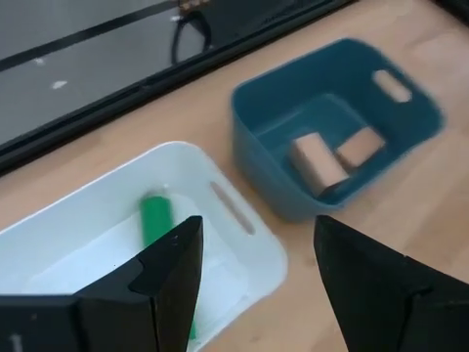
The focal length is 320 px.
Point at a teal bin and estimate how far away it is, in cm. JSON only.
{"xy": [319, 96], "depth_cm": 40.5}
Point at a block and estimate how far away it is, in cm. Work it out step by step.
Position in the image: (315, 160)
Opposite edges: (299, 138), (331, 185)
Apparent span = √((331 - 299)² + (185 - 138)²) = 57 px
Physical span ≈ 6.2 cm
Distance = focal length · physical span / apparent span = 320 · 6.2 / 57 = 34.8 cm
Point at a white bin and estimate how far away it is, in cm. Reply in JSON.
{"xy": [66, 244], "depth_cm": 26.9}
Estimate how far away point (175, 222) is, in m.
0.310
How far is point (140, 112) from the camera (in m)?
0.366
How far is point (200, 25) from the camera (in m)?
1.525
